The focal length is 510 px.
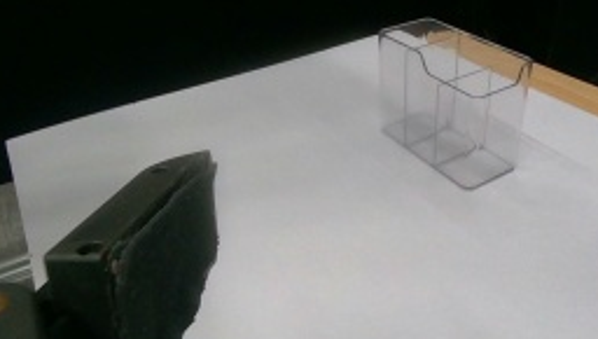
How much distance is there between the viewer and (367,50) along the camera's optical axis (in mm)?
662

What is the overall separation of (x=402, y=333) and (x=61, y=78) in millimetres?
1151

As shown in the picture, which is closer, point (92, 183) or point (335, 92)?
point (92, 183)

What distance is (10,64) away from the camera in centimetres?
118.8

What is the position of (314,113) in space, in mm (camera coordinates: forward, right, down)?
(538, 18, -59)

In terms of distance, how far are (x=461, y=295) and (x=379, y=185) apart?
13.0 cm

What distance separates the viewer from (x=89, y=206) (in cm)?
44.1

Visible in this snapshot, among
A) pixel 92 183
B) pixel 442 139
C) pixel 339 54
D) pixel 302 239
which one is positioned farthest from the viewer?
pixel 339 54

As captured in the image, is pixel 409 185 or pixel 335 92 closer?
pixel 409 185

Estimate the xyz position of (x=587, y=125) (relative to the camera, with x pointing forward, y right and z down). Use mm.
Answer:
(465, 282, -43)

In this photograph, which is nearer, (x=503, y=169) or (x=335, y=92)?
(x=503, y=169)

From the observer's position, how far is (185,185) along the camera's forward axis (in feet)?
0.28

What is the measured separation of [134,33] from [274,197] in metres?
0.94

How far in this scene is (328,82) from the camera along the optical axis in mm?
594

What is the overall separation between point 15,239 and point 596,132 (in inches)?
57.49

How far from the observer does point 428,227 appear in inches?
14.71

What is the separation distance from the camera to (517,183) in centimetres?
40.4

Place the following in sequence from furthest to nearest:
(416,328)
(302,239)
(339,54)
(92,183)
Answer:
(339,54)
(92,183)
(302,239)
(416,328)

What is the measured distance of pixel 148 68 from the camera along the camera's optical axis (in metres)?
1.28

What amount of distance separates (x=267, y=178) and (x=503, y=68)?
0.711ft

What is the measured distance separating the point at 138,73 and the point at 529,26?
1.13 m

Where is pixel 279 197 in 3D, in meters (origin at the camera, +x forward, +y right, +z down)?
(0.426, -0.015, 0.023)

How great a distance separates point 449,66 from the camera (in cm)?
42.8
